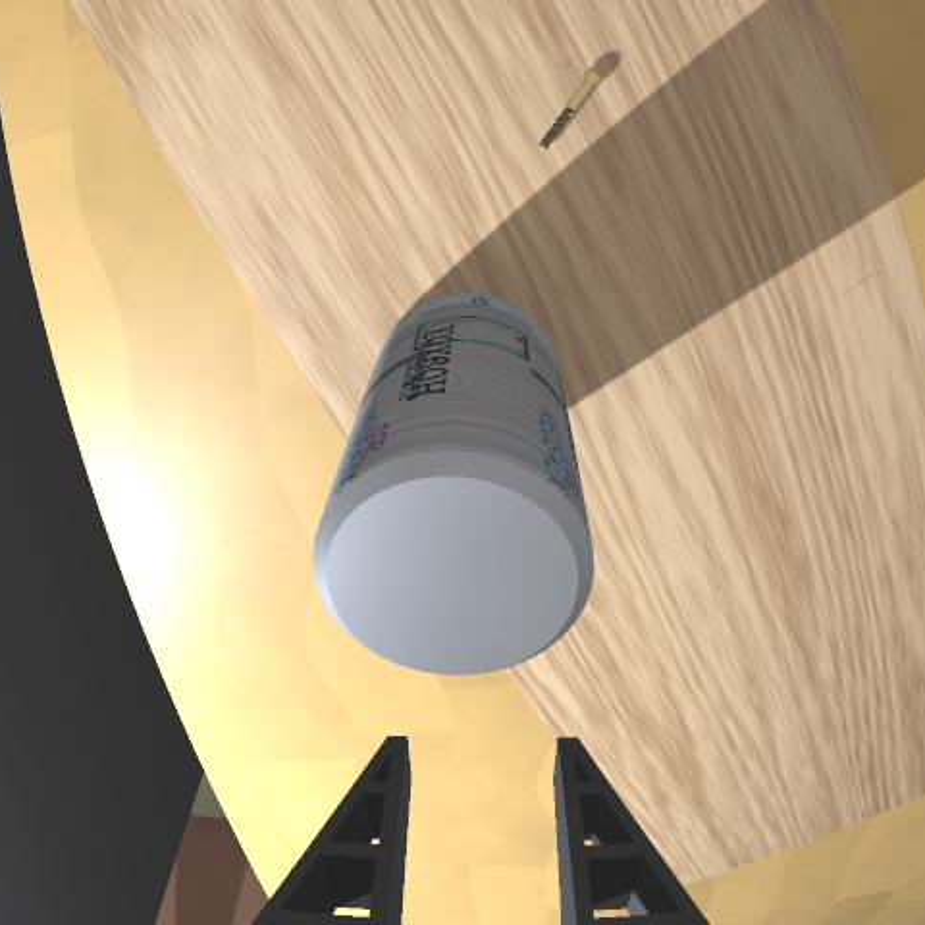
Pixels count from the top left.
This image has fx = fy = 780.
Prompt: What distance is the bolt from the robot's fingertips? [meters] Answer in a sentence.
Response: The Euclidean distance from the gripper fingertips to the bolt is 0.201 m.

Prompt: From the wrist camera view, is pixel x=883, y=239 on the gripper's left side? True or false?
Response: false

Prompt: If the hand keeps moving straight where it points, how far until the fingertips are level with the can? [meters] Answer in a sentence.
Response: The forward offset of the can from the gripper's fingertips along the tool axis is 0.068 m.

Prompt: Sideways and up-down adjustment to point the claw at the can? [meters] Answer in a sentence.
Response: Depth aside, aligning with the can needs a move of 0.005 m left and 0.002 m up.

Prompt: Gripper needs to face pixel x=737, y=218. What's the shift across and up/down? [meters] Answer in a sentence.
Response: Before approaching pixel x=737, y=218, the arm must first move 0.088 m right and 0.040 m up.

